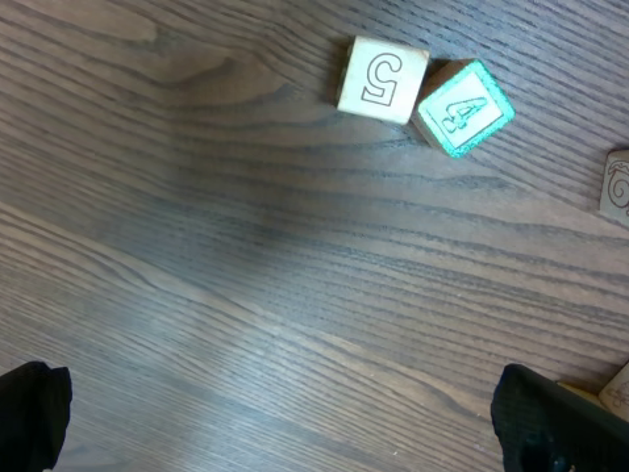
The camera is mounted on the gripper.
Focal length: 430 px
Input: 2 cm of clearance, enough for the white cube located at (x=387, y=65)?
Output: no
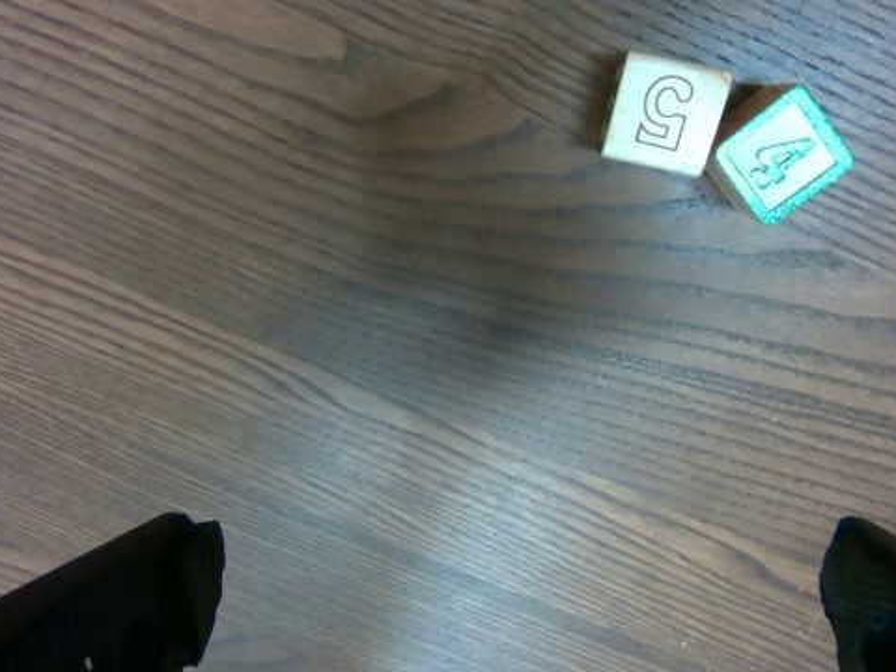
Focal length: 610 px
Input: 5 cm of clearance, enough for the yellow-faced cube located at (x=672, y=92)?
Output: yes
